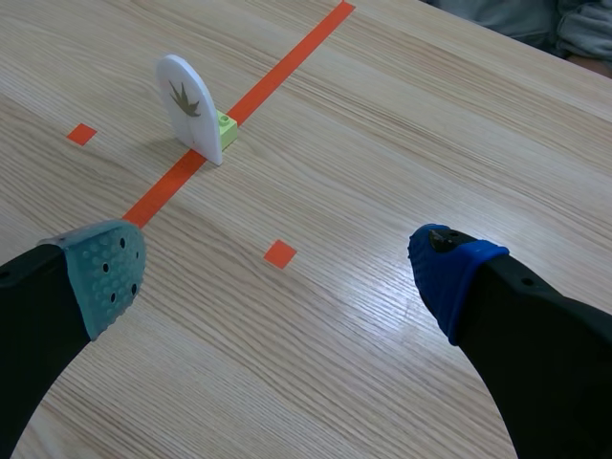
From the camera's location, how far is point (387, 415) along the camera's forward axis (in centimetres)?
25.4

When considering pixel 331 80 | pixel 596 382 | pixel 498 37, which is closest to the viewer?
pixel 596 382

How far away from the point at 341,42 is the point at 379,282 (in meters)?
0.29

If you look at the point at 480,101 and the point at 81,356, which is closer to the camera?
the point at 81,356

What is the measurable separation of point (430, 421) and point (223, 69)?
0.38 metres

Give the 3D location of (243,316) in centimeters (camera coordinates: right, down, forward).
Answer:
(-5.1, 6.6, 27.8)

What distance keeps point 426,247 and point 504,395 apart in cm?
4.2

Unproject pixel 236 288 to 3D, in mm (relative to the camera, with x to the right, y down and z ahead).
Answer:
(-58, 47, 287)

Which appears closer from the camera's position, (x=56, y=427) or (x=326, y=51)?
(x=56, y=427)

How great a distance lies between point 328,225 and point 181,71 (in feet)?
0.54

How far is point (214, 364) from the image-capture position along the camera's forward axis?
0.855ft

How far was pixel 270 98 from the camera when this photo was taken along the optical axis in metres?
0.38

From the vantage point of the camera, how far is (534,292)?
75mm

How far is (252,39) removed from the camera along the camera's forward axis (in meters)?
0.42

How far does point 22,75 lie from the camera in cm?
37.0

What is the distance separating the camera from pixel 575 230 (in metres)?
0.34

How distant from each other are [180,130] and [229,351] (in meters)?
0.19

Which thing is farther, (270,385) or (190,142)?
(190,142)

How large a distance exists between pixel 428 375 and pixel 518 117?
0.960 feet

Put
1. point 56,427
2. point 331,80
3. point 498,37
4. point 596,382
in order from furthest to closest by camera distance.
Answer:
1. point 498,37
2. point 331,80
3. point 56,427
4. point 596,382

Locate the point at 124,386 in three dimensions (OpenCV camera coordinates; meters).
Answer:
(-0.126, 0.108, 0.250)

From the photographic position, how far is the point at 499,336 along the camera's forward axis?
8.3 centimetres

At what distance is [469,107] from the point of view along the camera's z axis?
39.8cm
